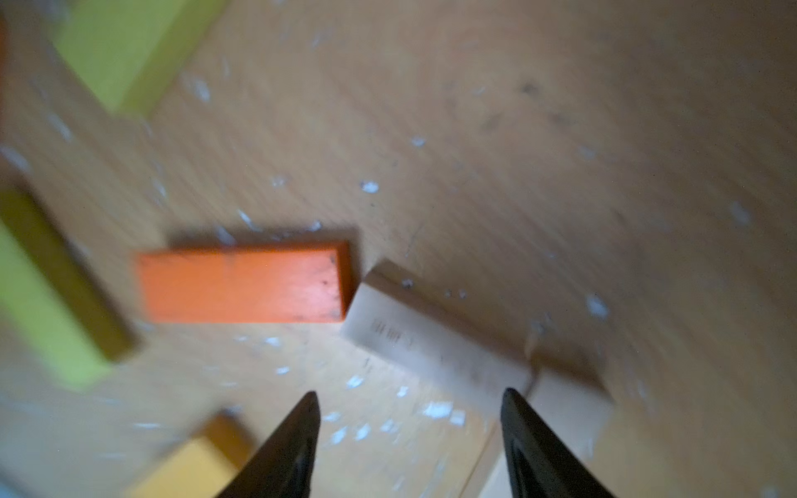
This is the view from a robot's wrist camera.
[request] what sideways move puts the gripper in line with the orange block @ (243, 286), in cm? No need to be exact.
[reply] Left: 6 cm
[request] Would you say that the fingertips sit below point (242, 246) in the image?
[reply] Yes
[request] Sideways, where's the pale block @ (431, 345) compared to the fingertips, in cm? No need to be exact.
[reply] Right: 1 cm
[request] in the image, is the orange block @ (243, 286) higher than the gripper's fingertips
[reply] Yes
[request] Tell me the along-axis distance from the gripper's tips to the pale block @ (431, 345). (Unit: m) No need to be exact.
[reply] 0.02 m
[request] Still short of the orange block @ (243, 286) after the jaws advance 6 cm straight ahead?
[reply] No
